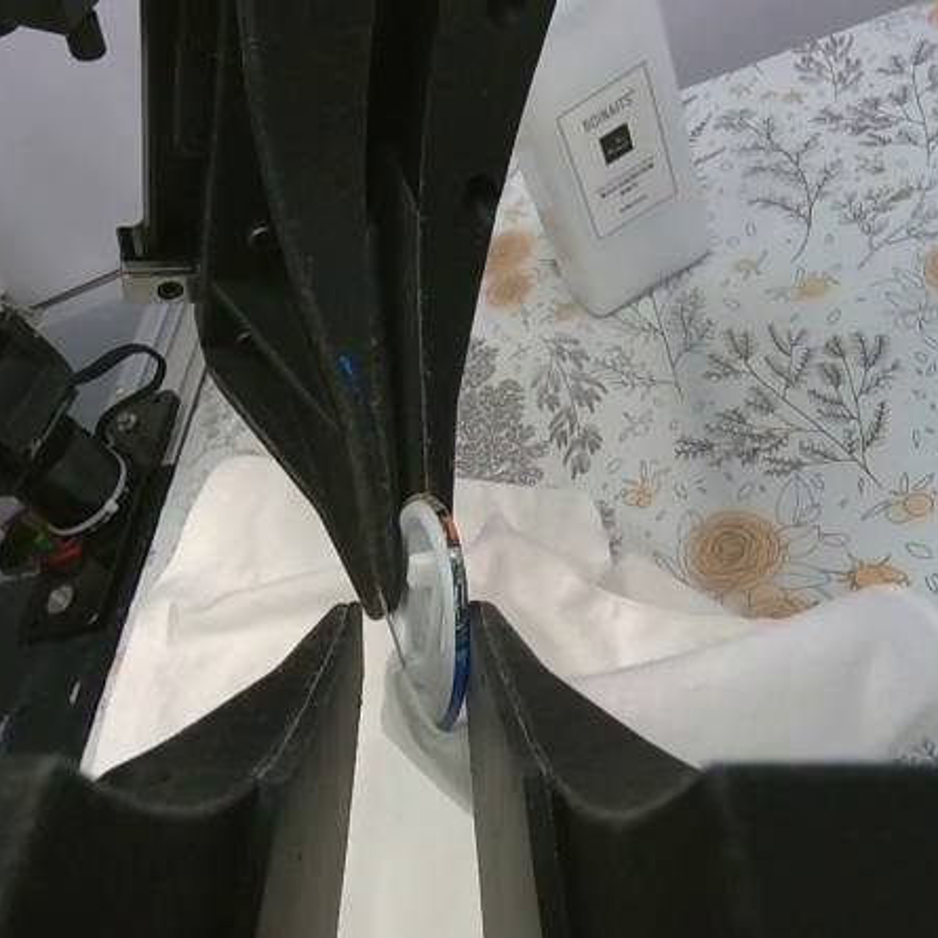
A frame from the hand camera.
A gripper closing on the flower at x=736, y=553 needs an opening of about 38 mm.
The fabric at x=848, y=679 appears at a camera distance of 257 mm.
